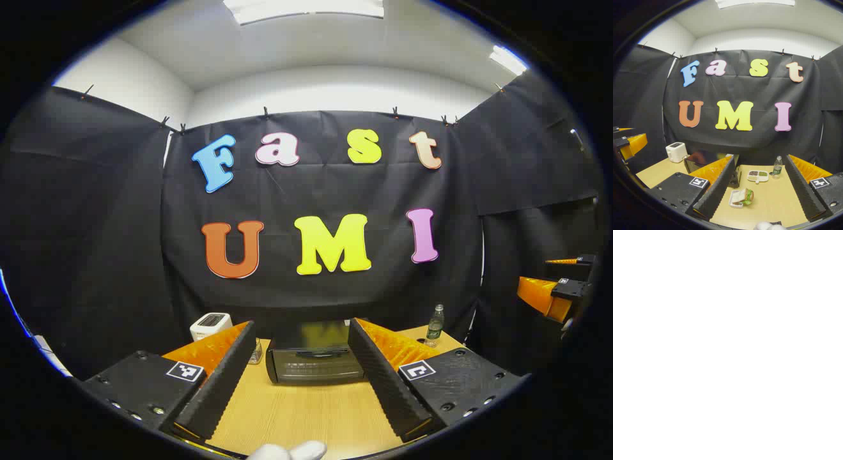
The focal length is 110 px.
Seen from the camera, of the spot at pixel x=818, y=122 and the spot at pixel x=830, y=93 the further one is the spot at pixel x=818, y=122.
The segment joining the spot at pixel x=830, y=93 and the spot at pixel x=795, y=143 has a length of 67 cm.
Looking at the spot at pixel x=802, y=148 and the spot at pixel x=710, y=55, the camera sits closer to the spot at pixel x=802, y=148.
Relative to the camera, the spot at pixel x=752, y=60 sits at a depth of 93 cm.
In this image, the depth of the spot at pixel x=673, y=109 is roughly 109 cm.
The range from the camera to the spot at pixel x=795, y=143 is 77 cm.
